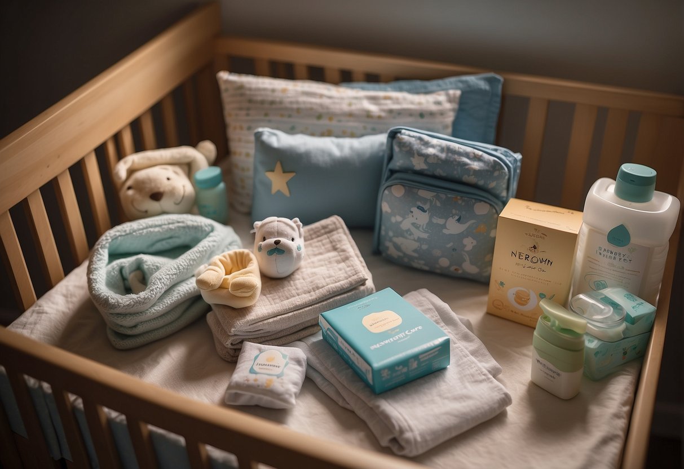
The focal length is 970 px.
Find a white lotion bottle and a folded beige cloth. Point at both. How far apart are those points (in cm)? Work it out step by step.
White lotion bottle: pixel (625, 234), depth ≈ 128.9 cm
Folded beige cloth: pixel (297, 293), depth ≈ 136.6 cm
Difference across the image ≈ 44.9 cm
Depth difference = 136.6 − 128.9 = 7.7 cm
Distance = √(difference across the image² + depth difference²) = √(44.9² + 7.7²) = 45.6 cm
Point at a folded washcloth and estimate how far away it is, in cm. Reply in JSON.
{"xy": [422, 396], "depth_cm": 123.5}
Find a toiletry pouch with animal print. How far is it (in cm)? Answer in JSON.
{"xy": [442, 202], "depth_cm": 143.1}
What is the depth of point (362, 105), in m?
1.581
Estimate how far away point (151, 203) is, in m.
1.521
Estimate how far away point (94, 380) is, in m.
1.116
